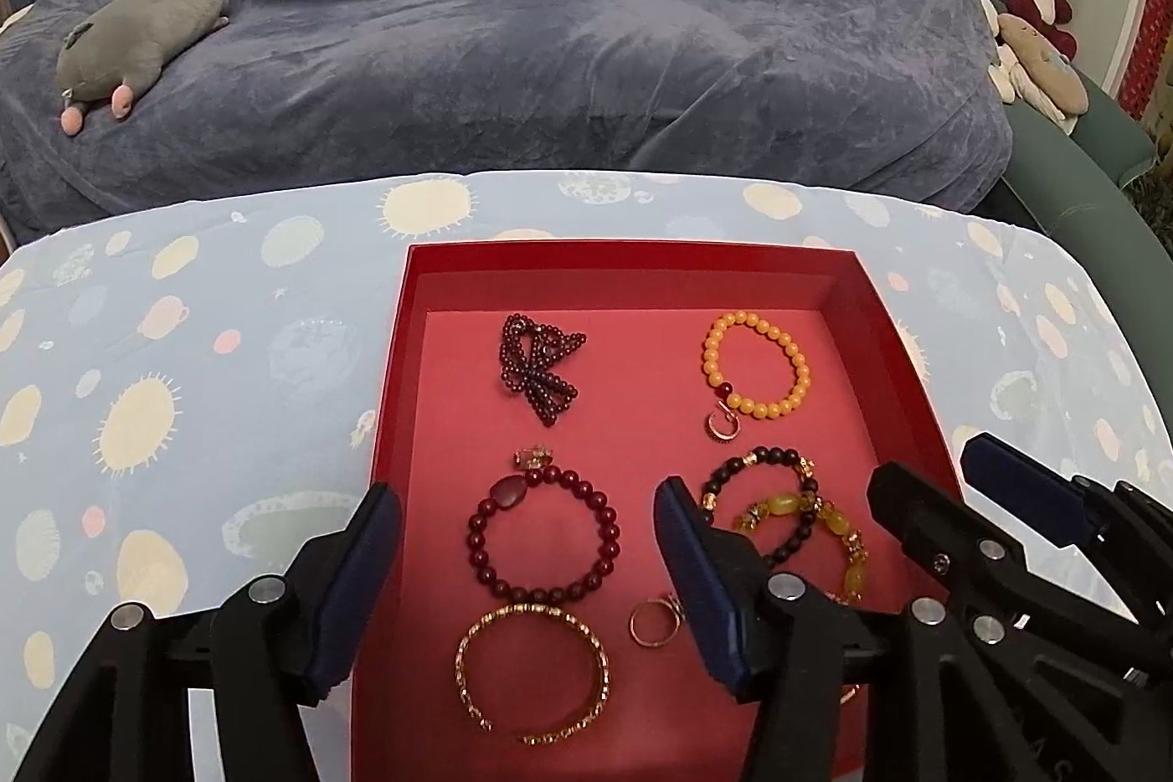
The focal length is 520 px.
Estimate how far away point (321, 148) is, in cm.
70.0
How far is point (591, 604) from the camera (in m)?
0.188
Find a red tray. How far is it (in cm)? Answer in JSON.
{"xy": [390, 394], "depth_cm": 19.8}
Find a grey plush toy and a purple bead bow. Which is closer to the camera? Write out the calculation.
Grey plush toy: pixel (139, 34), depth ≈ 58.8 cm
Purple bead bow: pixel (541, 365), depth ≈ 24.9 cm
Compare the depths: 24.9 < 58.8
Closer to the camera: purple bead bow
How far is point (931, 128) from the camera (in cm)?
69.1
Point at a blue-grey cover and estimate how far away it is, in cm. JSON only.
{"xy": [524, 18], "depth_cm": 69.3}
